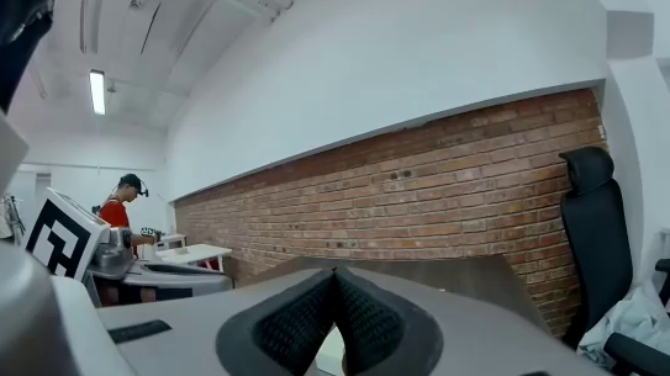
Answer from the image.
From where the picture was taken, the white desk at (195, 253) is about 1.44 meters away.
